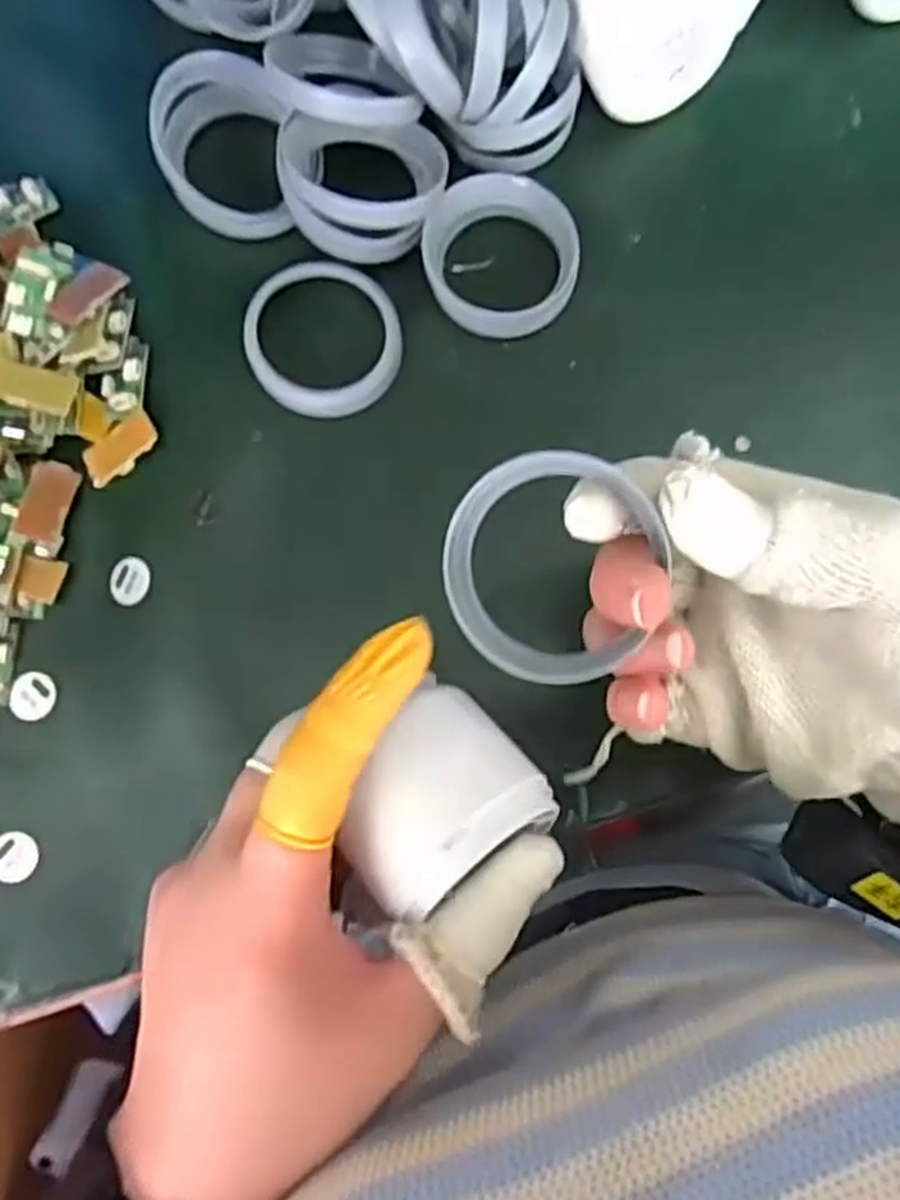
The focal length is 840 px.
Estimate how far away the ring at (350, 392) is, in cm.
32.6
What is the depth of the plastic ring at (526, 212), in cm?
33.3
